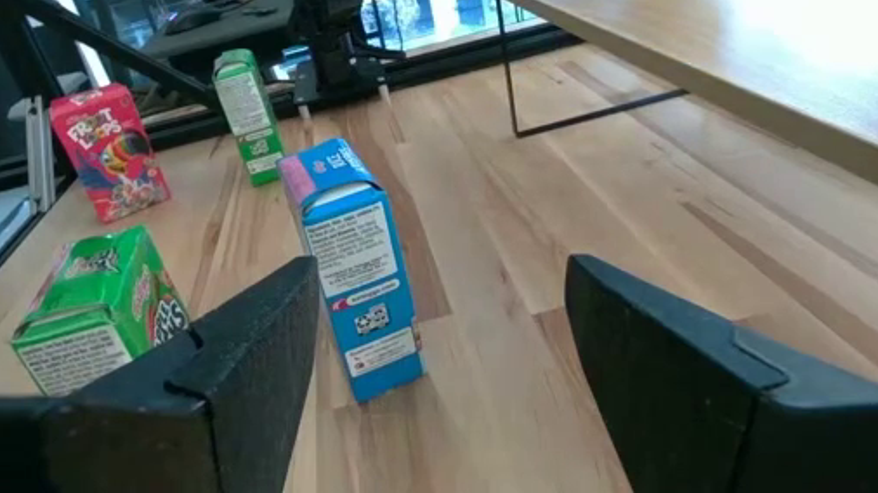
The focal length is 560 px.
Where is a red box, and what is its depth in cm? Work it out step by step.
Pixel: (94, 117)
Edge pixels: (84, 92), (133, 212)
Span in the image = sqrt((133 - 84)**2 + (212 - 92)**2) = 130 px
Real span ~ 13.1 cm
Depth = focal length * real span / span in the image = 560 * 13.1 / 130 = 56.4 cm
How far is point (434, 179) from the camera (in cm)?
51.4
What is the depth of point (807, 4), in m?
0.274
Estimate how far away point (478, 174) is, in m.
0.506
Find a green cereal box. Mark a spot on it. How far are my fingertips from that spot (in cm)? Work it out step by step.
Where the fingertips would meet: at (450, 276), depth ~ 10.9 cm
Green cereal box: at (243, 101), depth ~ 54.1 cm
Ahead = object depth - fingertip depth = 54.1 - 10.9 = 43.2 cm
Right of the fingertips ~ -15.7 cm
Down from the fingertips ~ -9.5 cm
Distance = sqrt(ahead**2 + right**2 + down**2) = sqrt(43.2**2 + (-15.7)**2 + (-9.5)**2) = 46.9 cm
